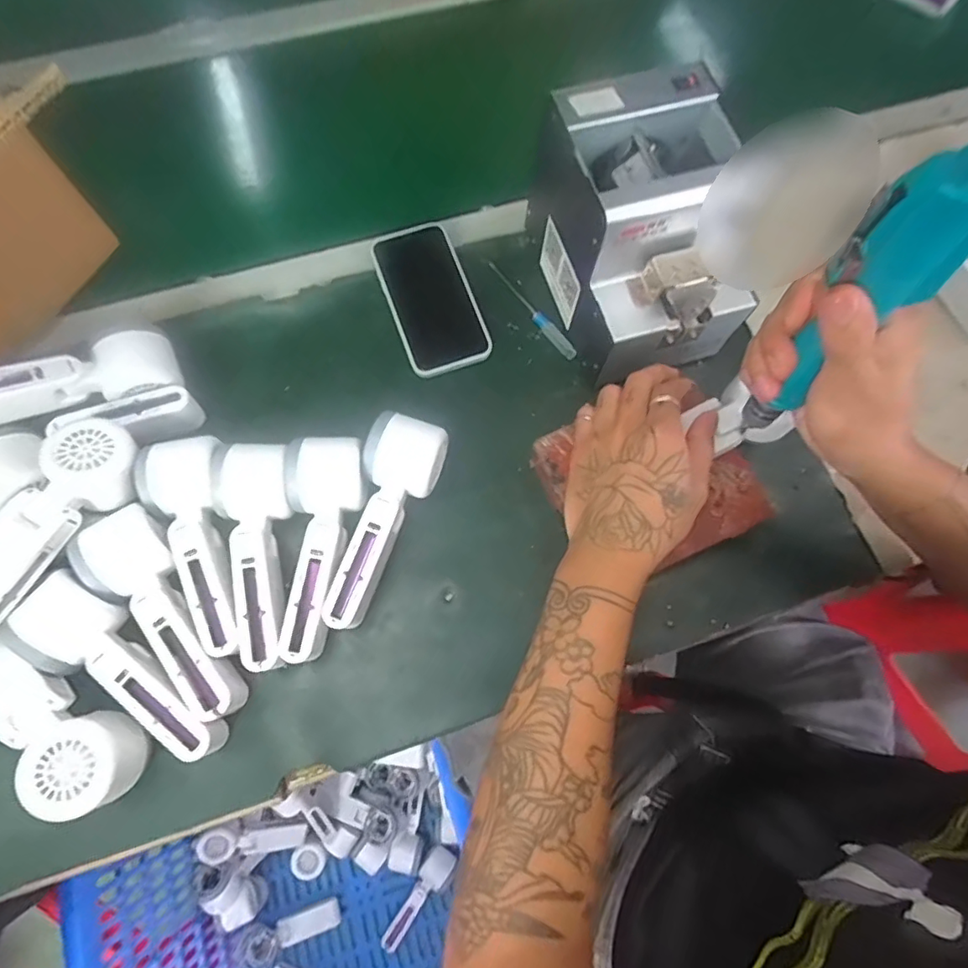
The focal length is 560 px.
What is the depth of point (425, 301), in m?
0.506
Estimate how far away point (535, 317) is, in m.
0.517
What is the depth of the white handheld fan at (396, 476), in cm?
42.9
